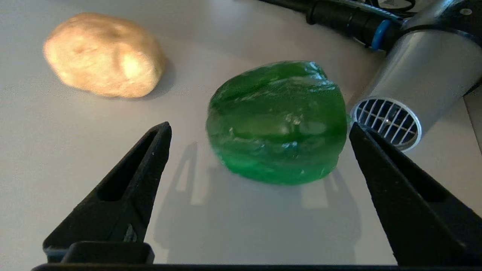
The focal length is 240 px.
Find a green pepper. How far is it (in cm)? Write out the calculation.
Position in the image: (276, 121)
Endpoints: (208, 133), (345, 116)
Span in pixels = √((345 − 208)² + (133 − 116)²) = 138 px
Actual span ≈ 7.8 cm
Depth = focal length × actual span ÷ span in pixels = 240 × 7.8 ÷ 138 = 13.6 cm
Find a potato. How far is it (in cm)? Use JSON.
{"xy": [102, 53], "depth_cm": 17.1}
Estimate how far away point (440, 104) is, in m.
0.17
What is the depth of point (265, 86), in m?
0.13
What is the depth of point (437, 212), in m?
0.07
